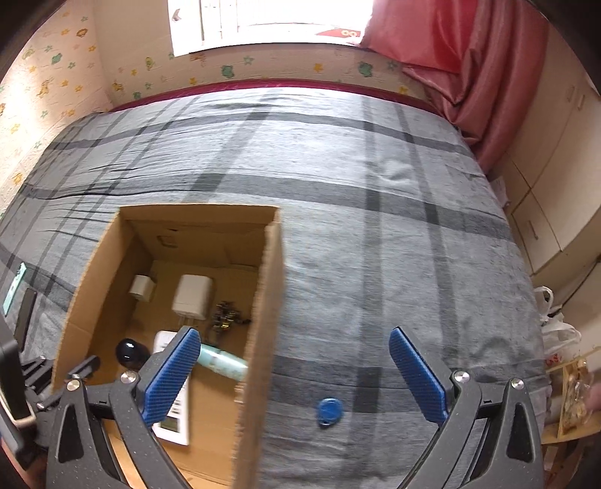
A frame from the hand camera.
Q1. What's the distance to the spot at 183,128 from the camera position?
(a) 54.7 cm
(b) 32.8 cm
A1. a

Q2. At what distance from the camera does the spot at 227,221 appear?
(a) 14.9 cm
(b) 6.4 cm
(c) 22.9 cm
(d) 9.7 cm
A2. c

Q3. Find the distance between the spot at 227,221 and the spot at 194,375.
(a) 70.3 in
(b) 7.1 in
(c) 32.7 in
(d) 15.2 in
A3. b

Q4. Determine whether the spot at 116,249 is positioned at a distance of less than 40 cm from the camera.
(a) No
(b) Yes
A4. b

